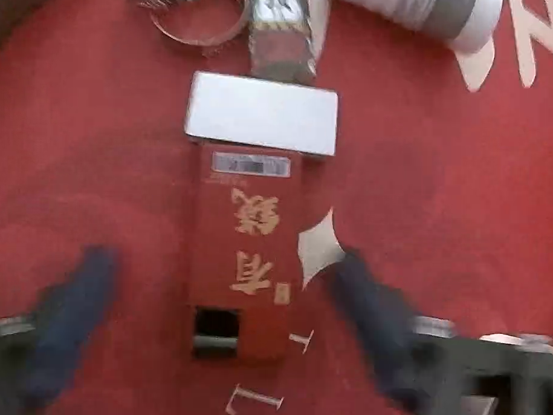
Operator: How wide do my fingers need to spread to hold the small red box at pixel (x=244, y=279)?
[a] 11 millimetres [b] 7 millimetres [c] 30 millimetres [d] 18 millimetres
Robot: [c] 30 millimetres
